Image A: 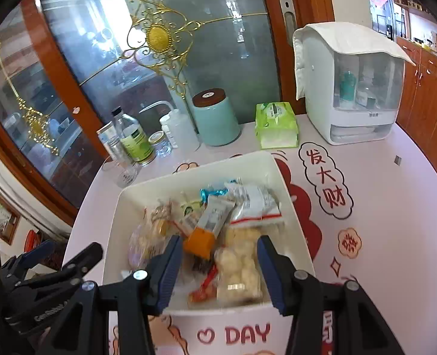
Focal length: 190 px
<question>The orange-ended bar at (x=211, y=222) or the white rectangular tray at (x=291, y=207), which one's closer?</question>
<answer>The white rectangular tray</answer>
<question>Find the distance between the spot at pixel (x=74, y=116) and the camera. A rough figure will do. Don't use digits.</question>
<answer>Forty-eight centimetres</answer>
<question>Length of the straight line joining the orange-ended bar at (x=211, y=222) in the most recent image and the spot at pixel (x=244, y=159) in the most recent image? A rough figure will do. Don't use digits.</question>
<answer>Thirteen centimetres</answer>
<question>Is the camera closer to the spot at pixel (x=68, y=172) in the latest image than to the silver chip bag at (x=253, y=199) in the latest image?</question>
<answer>Nope</answer>
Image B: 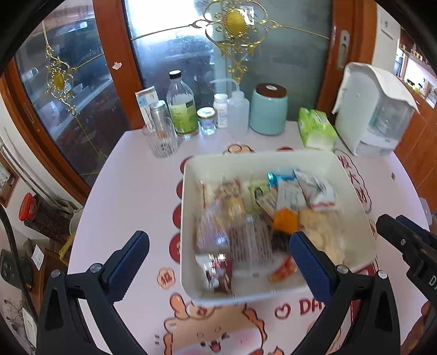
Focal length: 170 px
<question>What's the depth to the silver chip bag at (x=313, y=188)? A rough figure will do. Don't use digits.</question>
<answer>Twenty-eight centimetres</answer>
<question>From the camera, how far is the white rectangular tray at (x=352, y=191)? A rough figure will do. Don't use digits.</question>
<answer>Twenty-four centimetres</answer>
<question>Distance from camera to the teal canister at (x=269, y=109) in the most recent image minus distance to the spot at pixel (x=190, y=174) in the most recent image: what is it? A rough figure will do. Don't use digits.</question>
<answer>Nine centimetres</answer>
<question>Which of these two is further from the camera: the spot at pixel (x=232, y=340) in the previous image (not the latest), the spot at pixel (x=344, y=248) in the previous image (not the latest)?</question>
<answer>The spot at pixel (x=344, y=248) in the previous image (not the latest)</answer>
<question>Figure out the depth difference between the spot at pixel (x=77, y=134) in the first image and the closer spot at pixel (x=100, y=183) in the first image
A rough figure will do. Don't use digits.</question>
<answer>Sixty-six centimetres</answer>
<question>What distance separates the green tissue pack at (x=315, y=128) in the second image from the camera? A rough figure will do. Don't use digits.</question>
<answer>Thirty-nine centimetres</answer>
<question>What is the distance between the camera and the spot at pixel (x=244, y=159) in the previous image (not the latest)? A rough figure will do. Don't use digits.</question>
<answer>Thirty-three centimetres</answer>
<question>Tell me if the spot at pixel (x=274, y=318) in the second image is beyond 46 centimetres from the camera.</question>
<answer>Nope</answer>
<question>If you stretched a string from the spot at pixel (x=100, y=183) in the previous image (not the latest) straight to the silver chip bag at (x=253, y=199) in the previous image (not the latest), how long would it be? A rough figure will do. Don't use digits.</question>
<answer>Fifty-six centimetres</answer>
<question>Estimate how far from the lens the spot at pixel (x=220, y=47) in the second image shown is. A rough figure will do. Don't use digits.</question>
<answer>Thirty-five centimetres</answer>
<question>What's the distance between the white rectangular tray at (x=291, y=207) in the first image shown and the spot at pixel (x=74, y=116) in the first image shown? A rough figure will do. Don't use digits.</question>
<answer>Seventy centimetres</answer>
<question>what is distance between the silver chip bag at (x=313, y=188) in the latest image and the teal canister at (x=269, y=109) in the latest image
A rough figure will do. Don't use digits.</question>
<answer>Twenty-four centimetres</answer>
